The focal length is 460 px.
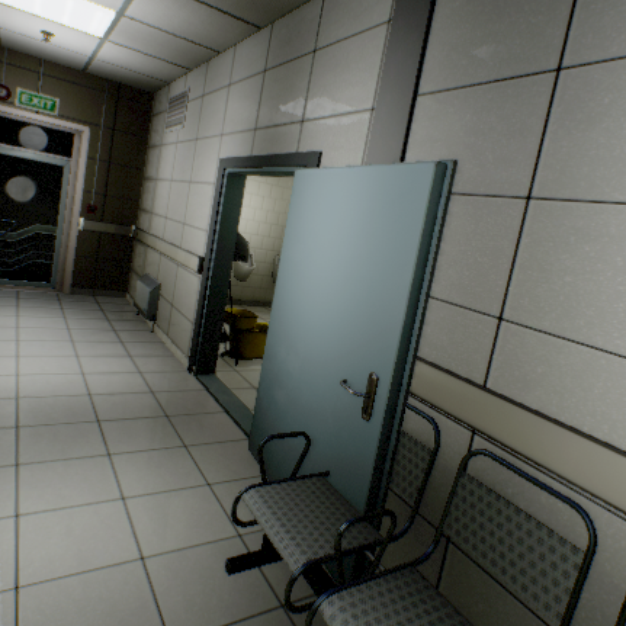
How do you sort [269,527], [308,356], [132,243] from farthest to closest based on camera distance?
1. [132,243]
2. [308,356]
3. [269,527]

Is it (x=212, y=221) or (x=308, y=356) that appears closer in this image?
(x=308, y=356)

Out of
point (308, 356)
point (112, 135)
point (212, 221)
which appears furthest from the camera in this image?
point (112, 135)

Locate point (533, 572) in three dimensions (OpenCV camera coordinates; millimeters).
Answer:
(751, 875, 1607)

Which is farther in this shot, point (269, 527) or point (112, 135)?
point (112, 135)

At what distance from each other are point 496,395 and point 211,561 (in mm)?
1606

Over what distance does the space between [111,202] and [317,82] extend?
525 centimetres

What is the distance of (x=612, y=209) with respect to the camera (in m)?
1.51

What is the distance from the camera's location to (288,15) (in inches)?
140

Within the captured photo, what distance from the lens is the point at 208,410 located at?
407cm

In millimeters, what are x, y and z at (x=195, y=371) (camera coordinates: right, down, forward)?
(-1182, 573, 4797)

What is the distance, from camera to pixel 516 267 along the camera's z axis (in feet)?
5.90

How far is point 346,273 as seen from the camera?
8.02ft

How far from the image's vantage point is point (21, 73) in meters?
6.30

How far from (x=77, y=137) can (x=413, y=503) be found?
282 inches

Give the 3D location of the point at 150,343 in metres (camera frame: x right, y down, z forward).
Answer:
(-1.91, 0.34, 5.60)

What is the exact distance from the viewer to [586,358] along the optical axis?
1568 mm

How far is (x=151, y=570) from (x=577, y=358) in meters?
2.07

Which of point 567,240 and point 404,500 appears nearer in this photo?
point 567,240

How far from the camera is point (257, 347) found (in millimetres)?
5467

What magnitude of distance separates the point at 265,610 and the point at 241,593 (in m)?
0.14

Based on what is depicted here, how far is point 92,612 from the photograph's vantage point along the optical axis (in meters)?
2.00

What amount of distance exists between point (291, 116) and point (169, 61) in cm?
289
